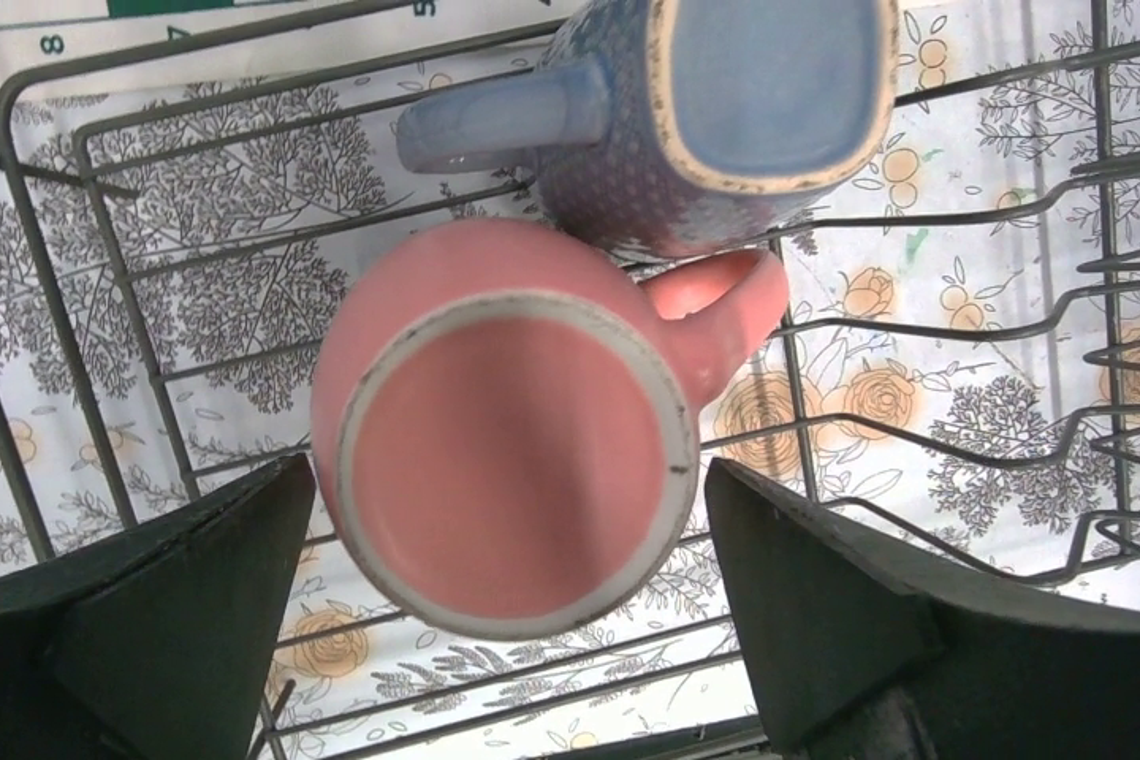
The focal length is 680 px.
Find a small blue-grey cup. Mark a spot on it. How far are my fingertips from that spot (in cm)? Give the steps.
Where the fingertips would meet: at (503, 473), depth ≈ 14.9 cm
Small blue-grey cup: at (699, 110), depth ≈ 11.1 cm
Forward = object depth - fingertip depth = 11.1 - 14.9 = -3.8 cm
Right of the fingertips ≈ 3.3 cm
Down from the fingertips ≈ -6.4 cm
Total distance = √(forward² + right² + down²) = √((-3.8)² + 3.3² + (-6.4)²) = 8.1 cm
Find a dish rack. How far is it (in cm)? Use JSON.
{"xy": [1113, 170], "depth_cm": 22.1}
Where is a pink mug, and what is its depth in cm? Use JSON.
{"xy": [521, 376], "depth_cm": 11.0}
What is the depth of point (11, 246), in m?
0.211
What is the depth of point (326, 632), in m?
0.238
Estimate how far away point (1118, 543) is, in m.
0.260
